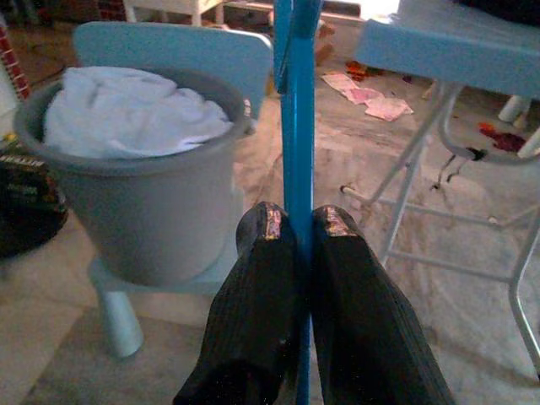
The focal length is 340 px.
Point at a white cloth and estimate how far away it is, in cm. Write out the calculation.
Pixel: (111, 113)
Opposite edges: (46, 112), (224, 112)
Size in the image = 224 - 46 = 178 px
Actual size: about 24.7 cm
Distance = focal length * actual size / size in the image = 340 * 24.7 / 178 = 47.2 cm
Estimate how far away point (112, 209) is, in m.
0.438
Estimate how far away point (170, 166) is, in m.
0.403
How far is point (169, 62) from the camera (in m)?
0.653
